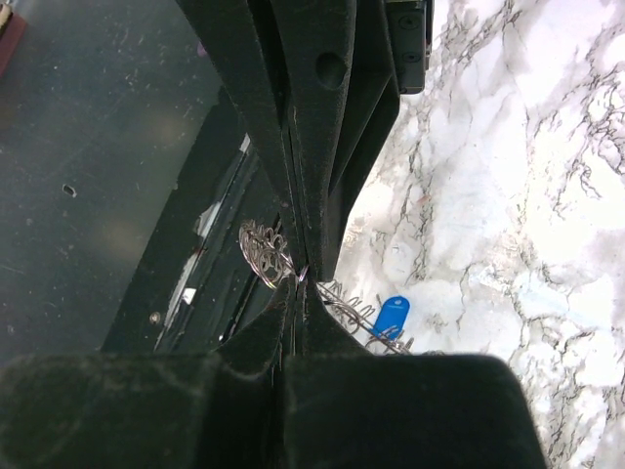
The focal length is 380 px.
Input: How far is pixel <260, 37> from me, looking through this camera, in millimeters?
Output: 95 millimeters
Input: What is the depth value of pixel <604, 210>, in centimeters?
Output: 30.0 centimeters
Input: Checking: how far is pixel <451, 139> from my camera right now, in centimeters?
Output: 34.2 centimeters
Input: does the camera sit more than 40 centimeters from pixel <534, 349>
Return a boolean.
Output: false
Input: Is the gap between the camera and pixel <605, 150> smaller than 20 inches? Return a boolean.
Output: true
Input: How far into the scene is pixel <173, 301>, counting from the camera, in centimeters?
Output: 38.5 centimeters
